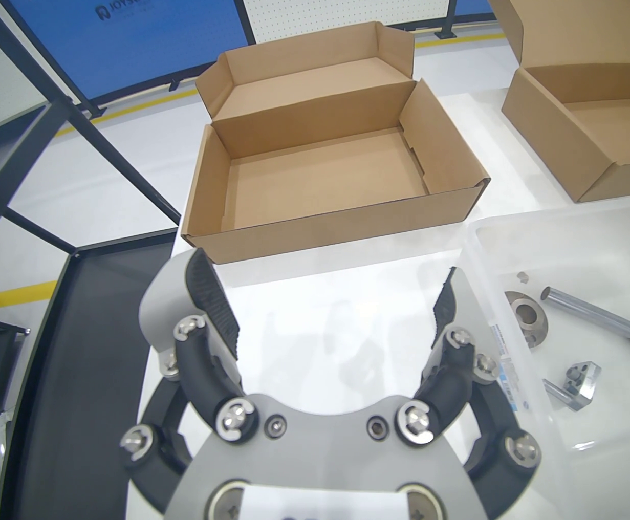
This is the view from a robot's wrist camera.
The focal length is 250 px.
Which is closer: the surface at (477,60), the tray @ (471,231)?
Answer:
the tray @ (471,231)
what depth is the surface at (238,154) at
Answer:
roughly 15.4 inches
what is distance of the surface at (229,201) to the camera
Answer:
roughly 14.2 inches
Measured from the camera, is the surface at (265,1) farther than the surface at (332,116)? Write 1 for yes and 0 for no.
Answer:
1
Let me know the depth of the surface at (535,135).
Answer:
roughly 13.0 inches
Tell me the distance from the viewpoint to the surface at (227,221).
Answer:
roughly 13.5 inches
